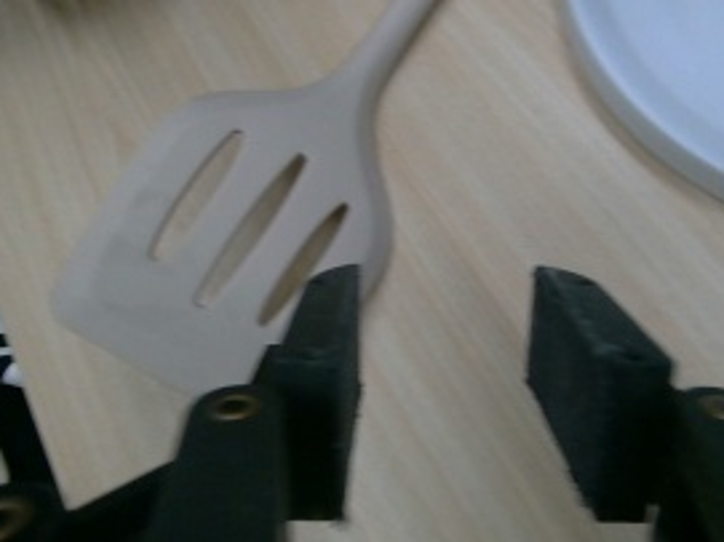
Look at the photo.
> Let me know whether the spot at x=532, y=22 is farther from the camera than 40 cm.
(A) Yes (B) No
B
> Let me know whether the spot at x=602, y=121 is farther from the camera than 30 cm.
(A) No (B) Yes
A
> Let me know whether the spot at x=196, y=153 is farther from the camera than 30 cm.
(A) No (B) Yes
A
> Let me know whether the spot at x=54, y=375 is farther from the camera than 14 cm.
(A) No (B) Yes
B
